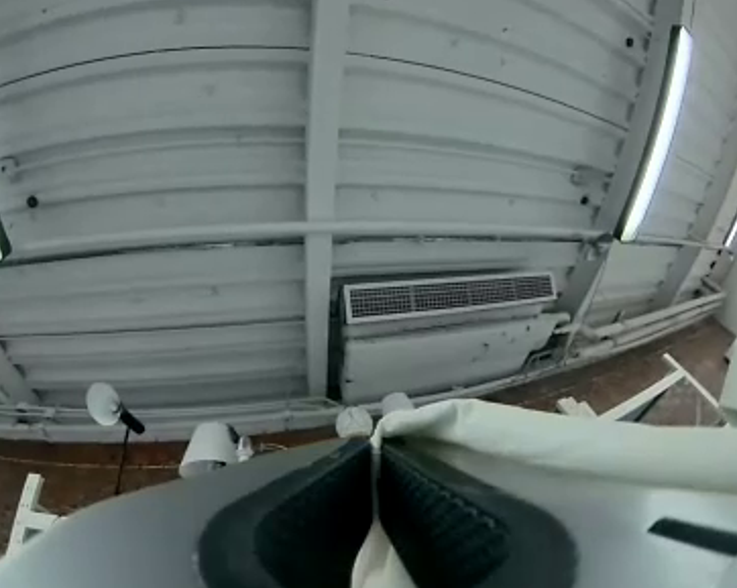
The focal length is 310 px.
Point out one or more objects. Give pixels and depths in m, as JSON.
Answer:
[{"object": "ribbed ceiling", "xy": [328, 13], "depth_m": 0.749}]

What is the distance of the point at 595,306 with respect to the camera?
2.407m

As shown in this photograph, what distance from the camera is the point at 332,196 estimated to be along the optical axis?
1.098 metres

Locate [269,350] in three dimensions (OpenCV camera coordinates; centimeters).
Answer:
(-55.9, 32.4, 168.3)

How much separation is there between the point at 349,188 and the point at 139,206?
2.913 ft

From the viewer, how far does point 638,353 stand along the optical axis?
2378 millimetres

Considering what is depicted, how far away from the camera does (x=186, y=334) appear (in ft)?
4.841

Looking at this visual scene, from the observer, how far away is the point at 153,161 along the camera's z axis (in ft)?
3.260

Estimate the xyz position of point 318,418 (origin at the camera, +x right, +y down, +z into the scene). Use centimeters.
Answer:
(-27.0, 67.4, 159.0)

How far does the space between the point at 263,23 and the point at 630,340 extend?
10.551 ft

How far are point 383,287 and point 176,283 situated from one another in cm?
96.9

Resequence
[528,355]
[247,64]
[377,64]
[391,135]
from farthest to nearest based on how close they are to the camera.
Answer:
1. [528,355]
2. [391,135]
3. [377,64]
4. [247,64]

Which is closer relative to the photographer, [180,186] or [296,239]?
[180,186]

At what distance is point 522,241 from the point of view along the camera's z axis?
5.655 ft

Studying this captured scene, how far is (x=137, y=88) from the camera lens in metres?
0.828

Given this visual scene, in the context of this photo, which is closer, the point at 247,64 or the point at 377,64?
the point at 247,64

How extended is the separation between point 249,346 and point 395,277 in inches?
35.08

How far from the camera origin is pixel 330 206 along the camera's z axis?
43.96 inches
